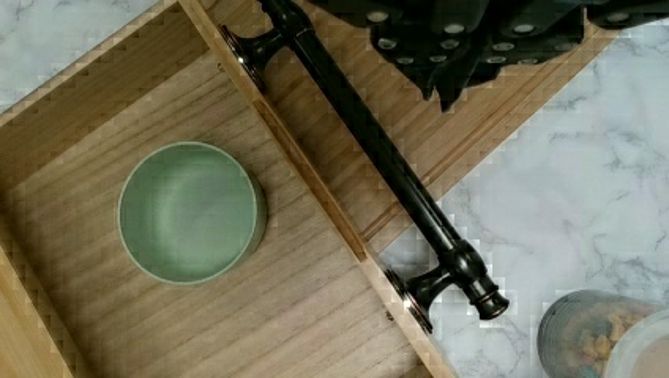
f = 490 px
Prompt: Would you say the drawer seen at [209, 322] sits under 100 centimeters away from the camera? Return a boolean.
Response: True

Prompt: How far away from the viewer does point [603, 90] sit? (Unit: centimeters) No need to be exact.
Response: 44 centimeters, roughly.

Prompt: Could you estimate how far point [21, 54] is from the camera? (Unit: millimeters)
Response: It's 485 millimeters away.

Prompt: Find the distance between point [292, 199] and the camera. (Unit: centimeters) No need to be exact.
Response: It's 42 centimeters away.

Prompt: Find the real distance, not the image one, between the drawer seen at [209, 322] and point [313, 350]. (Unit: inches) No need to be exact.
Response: Estimated: 4 inches.

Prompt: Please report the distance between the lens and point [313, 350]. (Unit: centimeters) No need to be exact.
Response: Depth: 41 centimeters.

